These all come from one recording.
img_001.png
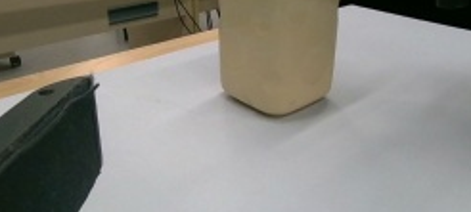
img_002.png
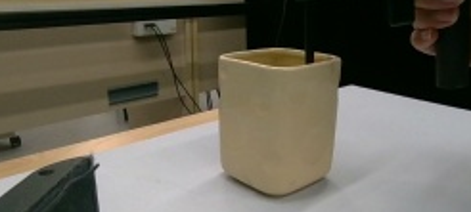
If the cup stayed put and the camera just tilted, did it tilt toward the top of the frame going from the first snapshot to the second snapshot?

yes

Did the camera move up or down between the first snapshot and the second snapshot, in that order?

up

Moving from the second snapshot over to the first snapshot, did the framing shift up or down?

down

